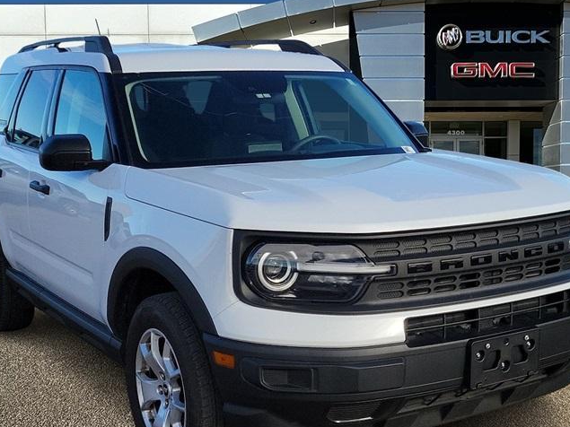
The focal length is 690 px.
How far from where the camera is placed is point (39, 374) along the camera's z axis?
4721 millimetres

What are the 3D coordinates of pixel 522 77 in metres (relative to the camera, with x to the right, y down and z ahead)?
(5.39, -3.08, 15.40)

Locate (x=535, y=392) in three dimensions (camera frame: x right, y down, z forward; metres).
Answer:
(1.08, 0.77, 2.85)

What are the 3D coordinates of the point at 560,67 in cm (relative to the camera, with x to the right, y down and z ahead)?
(615, -326, 1511)

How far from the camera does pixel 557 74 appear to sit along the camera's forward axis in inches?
601

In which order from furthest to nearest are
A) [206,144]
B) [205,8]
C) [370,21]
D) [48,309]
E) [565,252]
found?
[205,8], [370,21], [48,309], [206,144], [565,252]

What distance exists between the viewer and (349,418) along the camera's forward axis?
2472 millimetres

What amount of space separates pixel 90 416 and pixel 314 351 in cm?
208

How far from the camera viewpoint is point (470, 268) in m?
2.62

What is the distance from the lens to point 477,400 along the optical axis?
264cm

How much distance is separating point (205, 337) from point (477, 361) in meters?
1.03

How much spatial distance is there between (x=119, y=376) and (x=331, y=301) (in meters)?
2.65

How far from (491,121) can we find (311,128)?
17418 mm

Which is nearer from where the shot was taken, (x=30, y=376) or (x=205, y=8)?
(x=30, y=376)

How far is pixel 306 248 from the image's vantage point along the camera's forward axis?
2506 millimetres

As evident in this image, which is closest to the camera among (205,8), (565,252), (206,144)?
(565,252)

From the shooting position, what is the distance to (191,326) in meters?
2.78

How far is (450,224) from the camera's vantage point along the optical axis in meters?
2.57

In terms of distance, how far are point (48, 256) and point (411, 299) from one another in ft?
8.52

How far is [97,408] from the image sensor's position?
4.08 metres

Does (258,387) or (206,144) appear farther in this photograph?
(206,144)

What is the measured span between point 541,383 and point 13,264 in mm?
3831
